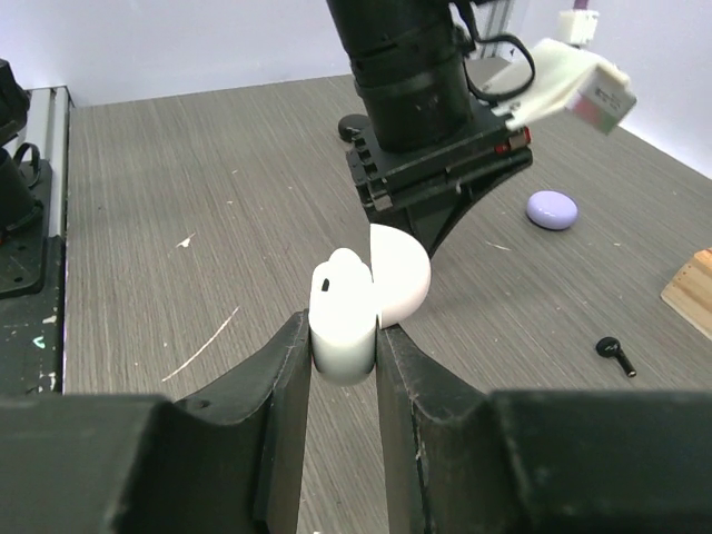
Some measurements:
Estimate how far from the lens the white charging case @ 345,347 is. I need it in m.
Roughly 0.123 m.
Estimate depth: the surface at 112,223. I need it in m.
I'd estimate 0.410 m.
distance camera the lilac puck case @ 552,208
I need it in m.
The depth is 0.431 m.
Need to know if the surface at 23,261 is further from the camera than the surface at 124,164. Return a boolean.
False
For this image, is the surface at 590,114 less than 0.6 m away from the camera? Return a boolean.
True
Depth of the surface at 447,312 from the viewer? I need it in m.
Roughly 0.356 m.
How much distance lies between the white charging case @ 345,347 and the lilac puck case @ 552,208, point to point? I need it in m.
Straight line: 0.378 m.
